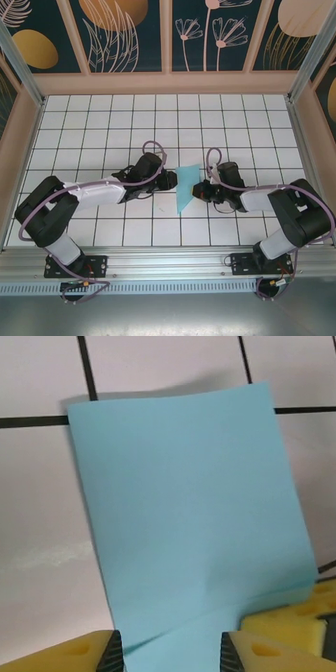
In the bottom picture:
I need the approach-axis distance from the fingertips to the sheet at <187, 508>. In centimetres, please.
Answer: 9.7 centimetres.
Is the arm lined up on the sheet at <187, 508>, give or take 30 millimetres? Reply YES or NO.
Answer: YES.
